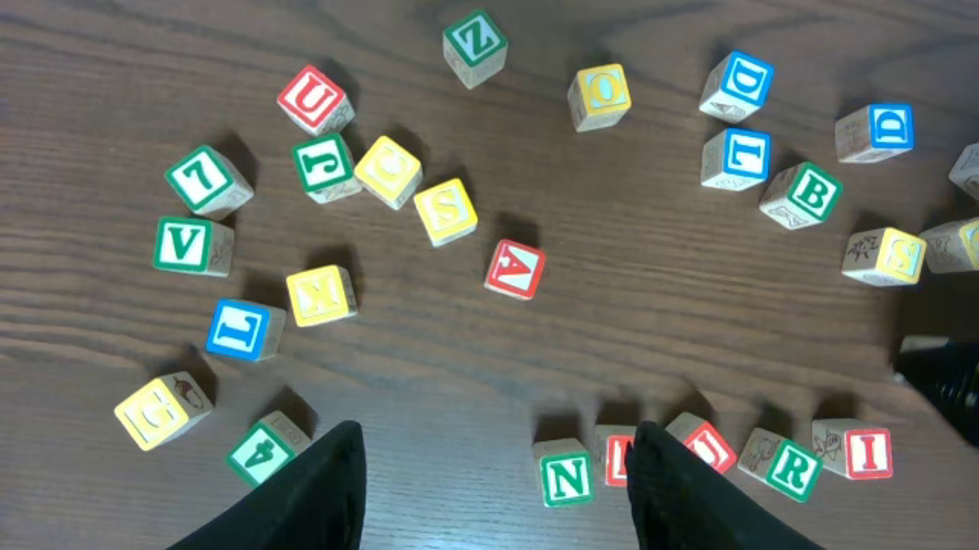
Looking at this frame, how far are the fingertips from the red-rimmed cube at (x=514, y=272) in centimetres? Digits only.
20.3

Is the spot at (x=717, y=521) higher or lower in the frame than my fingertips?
lower

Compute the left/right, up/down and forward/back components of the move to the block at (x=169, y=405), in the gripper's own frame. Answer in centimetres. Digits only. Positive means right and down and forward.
[-18.0, 11.4, 14.3]

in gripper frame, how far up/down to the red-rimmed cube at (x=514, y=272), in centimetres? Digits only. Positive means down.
5.6

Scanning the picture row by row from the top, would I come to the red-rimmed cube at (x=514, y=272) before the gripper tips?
yes

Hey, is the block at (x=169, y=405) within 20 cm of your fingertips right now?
no

